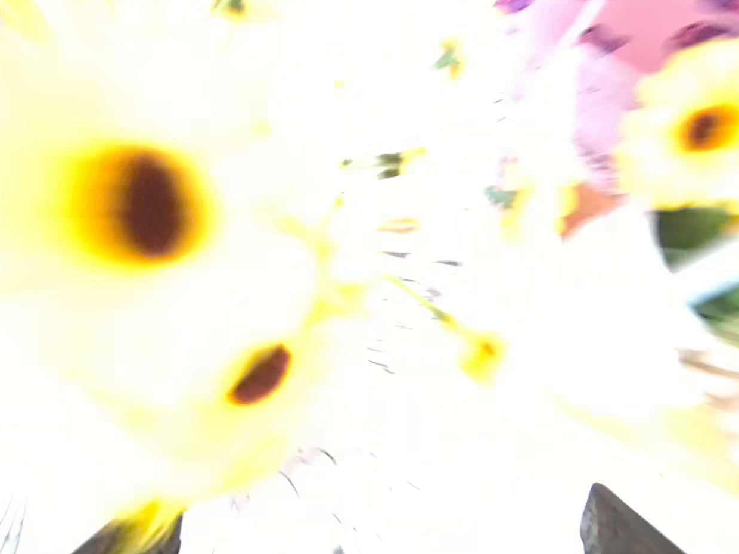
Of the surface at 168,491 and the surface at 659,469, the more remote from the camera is the surface at 659,469.
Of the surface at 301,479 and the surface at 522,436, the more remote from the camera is the surface at 522,436.
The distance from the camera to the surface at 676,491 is 22 cm.
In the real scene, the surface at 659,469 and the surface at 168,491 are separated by 26 cm, point to point.
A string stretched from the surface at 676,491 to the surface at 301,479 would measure 21 cm.
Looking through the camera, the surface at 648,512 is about 21 cm away.
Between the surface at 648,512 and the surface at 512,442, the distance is 9 cm.
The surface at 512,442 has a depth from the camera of 21 cm.
